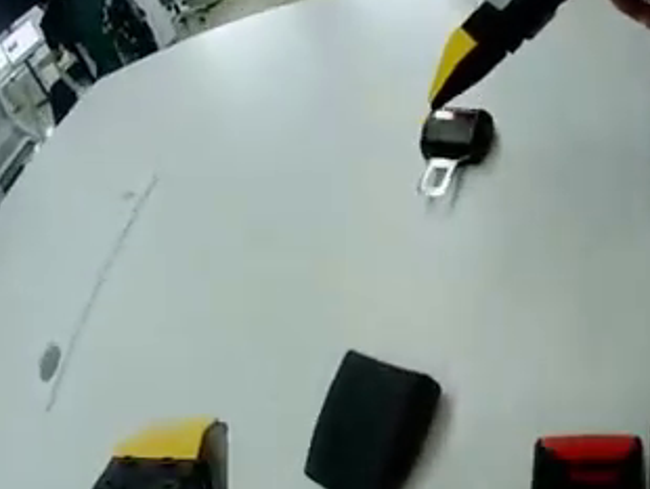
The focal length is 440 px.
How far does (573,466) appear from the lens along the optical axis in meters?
0.150

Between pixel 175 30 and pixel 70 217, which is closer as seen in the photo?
pixel 70 217

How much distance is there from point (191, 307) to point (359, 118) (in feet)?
0.740

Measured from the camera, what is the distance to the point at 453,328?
0.244m

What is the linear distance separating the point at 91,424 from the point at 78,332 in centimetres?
10.5

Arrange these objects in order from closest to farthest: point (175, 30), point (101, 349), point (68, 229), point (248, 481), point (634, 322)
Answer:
point (634, 322) < point (248, 481) < point (101, 349) < point (68, 229) < point (175, 30)

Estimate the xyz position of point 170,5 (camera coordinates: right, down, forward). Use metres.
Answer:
(-1.671, -2.282, 3.794)

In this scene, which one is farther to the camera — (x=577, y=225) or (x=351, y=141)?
(x=351, y=141)

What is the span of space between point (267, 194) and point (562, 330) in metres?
0.266

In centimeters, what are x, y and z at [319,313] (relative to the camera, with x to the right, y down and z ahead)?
(-0.4, 4.5, 28.9)

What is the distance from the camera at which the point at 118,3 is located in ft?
8.264

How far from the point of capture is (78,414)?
0.325m

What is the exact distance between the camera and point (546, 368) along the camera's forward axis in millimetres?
207

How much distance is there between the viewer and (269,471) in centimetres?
23.7

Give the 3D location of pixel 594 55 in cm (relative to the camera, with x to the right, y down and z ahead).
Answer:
(25.0, -18.2, 33.8)

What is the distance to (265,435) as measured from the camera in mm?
253

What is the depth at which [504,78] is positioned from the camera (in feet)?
1.190

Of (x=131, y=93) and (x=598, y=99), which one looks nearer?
(x=598, y=99)

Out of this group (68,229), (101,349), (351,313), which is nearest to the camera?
(351,313)

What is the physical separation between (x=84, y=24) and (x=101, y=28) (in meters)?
0.139

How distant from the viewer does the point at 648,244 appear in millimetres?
217

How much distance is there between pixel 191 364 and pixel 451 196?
0.225 meters

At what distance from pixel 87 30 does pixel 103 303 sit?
9.358 feet
